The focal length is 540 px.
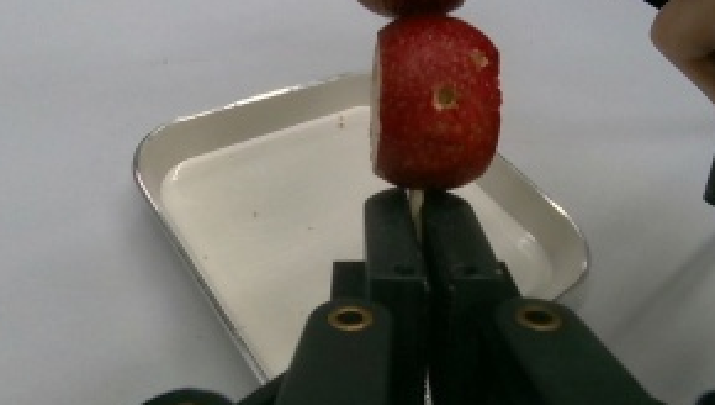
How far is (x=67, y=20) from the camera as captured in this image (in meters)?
0.292

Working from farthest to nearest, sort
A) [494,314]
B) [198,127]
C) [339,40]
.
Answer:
[339,40] → [198,127] → [494,314]

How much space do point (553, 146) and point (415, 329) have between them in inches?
9.77

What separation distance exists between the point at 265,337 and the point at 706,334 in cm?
18.7

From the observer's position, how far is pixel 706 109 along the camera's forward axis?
14.29 inches

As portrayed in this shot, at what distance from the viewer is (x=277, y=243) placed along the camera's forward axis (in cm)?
21.4

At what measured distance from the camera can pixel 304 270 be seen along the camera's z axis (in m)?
0.207

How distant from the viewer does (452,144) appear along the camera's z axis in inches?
3.54

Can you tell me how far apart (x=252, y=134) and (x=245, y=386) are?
12.0cm

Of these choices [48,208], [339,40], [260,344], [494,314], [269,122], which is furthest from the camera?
[339,40]

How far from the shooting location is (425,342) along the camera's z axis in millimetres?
81

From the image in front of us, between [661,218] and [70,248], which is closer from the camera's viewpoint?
[70,248]

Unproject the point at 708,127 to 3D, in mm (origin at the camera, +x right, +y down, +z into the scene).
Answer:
(230, -49, 348)

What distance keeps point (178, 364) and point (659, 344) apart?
0.619 feet

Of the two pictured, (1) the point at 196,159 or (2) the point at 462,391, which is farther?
(1) the point at 196,159

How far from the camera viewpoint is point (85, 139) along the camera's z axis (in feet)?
0.770

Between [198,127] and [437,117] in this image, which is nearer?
[437,117]

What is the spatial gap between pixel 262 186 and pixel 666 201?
0.214 m

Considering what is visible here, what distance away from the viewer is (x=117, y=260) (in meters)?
0.197

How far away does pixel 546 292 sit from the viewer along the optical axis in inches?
8.77

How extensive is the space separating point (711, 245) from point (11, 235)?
12.40 inches

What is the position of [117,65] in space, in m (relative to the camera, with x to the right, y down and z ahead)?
(-0.124, -0.070, 0.274)

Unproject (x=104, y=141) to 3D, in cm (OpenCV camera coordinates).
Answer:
(-11.2, -2.7, 23.6)
